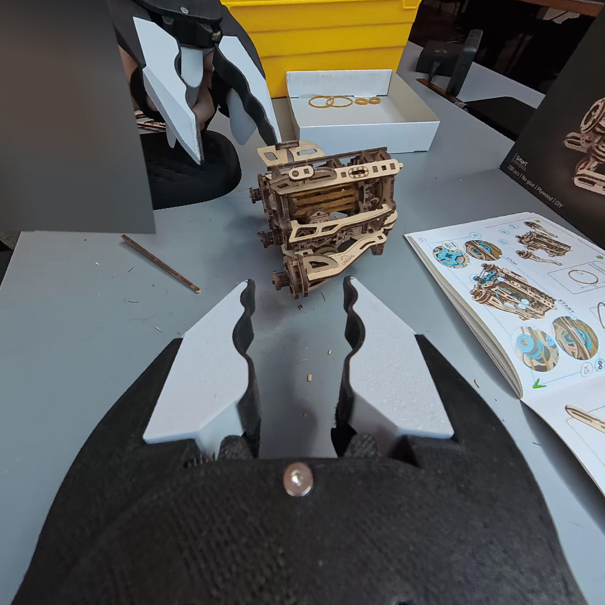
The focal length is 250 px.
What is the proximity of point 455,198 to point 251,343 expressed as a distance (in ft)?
0.863

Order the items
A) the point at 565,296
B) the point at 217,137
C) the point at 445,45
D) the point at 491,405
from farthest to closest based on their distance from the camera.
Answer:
the point at 445,45 → the point at 217,137 → the point at 565,296 → the point at 491,405

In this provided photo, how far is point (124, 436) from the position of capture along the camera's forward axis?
0.062 m

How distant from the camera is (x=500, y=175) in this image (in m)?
0.299

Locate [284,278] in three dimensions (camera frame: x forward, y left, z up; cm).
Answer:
(16.3, 1.2, 1.5)

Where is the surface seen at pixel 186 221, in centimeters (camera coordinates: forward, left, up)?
(24.6, 11.3, 7.8)

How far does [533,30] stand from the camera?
4.468 feet

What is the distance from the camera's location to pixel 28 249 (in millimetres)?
223

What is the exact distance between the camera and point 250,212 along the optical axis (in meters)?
0.256

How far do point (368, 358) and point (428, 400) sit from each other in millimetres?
21

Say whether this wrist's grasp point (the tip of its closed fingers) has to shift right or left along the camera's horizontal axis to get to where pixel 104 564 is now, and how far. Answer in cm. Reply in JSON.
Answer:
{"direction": "left", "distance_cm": 3.0}

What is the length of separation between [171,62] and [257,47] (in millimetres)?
260

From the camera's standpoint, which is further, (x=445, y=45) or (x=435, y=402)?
(x=445, y=45)

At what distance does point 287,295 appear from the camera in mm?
201

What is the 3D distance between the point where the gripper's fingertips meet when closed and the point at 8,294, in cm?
23.0

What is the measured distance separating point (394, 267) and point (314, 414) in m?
0.138

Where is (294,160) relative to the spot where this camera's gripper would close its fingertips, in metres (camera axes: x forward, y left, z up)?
(0.011, 0.003, 0.079)

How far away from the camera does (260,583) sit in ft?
0.126

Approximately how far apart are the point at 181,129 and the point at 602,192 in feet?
1.150

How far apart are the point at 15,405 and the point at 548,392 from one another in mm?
327

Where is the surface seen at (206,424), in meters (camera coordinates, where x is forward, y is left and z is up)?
(0.064, 0.024, -0.031)

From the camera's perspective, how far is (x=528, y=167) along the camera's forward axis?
10.84 inches

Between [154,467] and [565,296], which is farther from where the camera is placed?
[565,296]

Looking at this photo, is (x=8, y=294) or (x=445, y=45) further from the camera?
(x=445, y=45)

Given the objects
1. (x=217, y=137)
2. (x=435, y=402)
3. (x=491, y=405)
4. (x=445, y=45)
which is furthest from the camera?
(x=445, y=45)

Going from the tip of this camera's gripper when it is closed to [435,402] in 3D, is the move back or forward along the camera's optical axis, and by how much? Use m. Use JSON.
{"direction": "back", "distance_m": 0.084}

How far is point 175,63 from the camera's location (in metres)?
0.180
